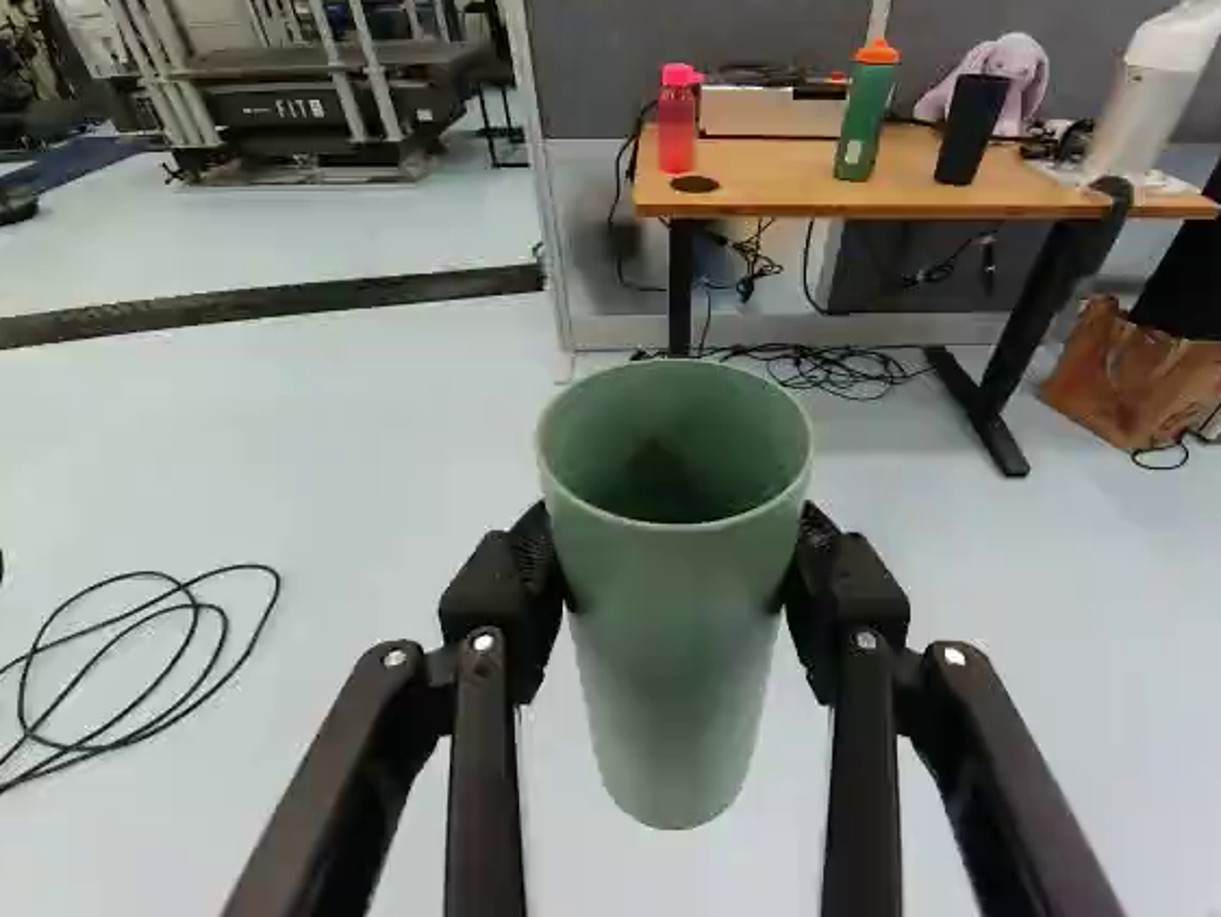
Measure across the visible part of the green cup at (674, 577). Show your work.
Real span ≈ 17.0 cm
Endpoints: (674, 361), (674, 828)
Span in the image = 828 - 361 = 467 px
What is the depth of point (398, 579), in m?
1.06
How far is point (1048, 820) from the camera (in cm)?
8.4
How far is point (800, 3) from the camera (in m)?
1.17
